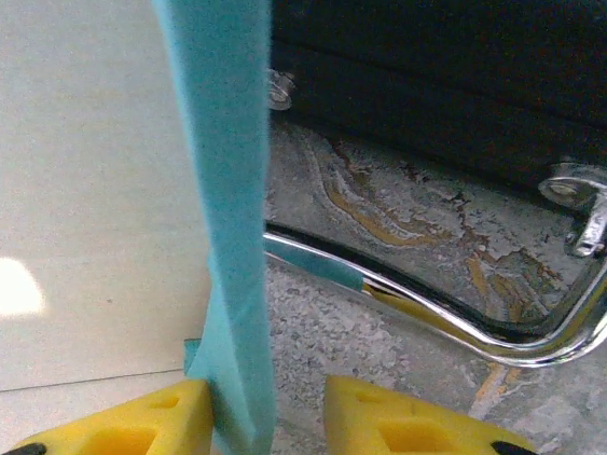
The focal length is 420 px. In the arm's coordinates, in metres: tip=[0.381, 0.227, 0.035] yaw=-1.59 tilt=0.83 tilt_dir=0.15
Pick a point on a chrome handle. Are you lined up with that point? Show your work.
Chrome handle: at (435, 316)
Spot straight below the gripper: (268, 399)
Offset right in the picture: about 0.040 m
Offset up in the picture: about 0.018 m
Picture right, in the arm's axes = (cos(yaw), sin(yaw)) = (cos(-1.59), sin(-1.59)) = (-0.019, -1.000)
Picture up, in the arm's axes = (-sin(yaw), cos(yaw)) = (1.000, -0.019)
Move = offset right * picture right + offset up * picture up = 0.040 * (-0.019, -1.000) + 0.018 * (1.000, -0.019) = (0.017, -0.040) m
Target = tip + move = (0.381, 0.227) + (0.017, -0.040) = (0.398, 0.187) m
Distance to move = sqrt(0.017^2 + (-0.040)^2) = 0.043 m
Lined up (within 0.02 m)? 0.043 >= 0.02, so no
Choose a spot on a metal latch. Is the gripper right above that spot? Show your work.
Metal latch: at (580, 191)
Spot straight below the gripper: (268, 399)
Offset right in the picture: about 0.067 m
Offset up in the picture: about 0.036 m
Picture right, in the arm's axes = (cos(yaw), sin(yaw)) = (cos(-1.59), sin(-1.59)) = (-0.019, -1.000)
Picture up, in the arm's axes = (-sin(yaw), cos(yaw)) = (1.000, -0.019)
Move = offset right * picture right + offset up * picture up = 0.067 * (-0.019, -1.000) + 0.036 * (1.000, -0.019) = (0.035, -0.068) m
Target = tip + move = (0.381, 0.227) + (0.035, -0.068) = (0.416, 0.159) m
Distance to move = sqrt(0.035^2 + (-0.068)^2) = 0.076 m
Lined up (within 0.02 m)? 0.076 >= 0.02, so no
